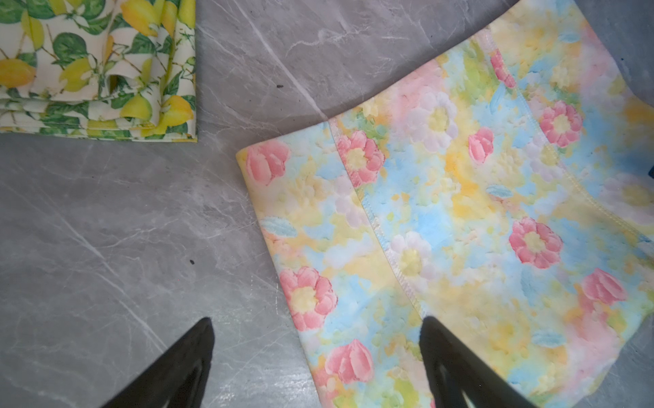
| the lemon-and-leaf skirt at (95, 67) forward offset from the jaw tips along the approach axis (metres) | 0.121 |
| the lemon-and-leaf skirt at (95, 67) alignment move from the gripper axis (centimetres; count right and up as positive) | (-15.2, 9.4) |
